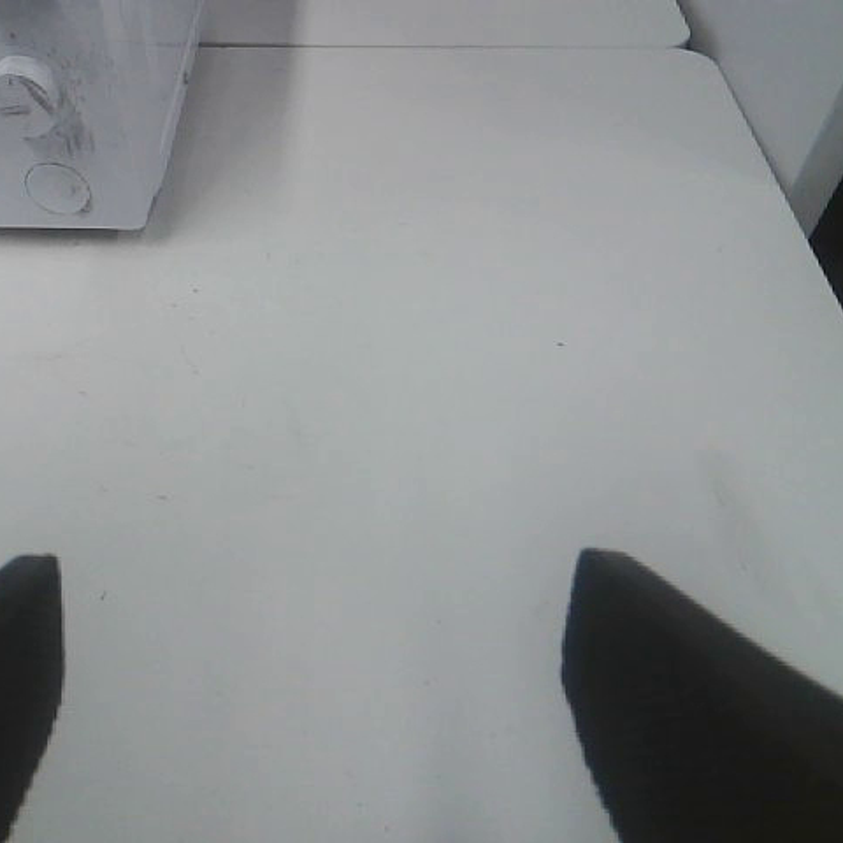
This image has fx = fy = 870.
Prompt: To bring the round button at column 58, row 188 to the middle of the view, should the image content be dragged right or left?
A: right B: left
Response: A

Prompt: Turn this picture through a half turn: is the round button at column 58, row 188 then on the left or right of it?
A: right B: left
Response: A

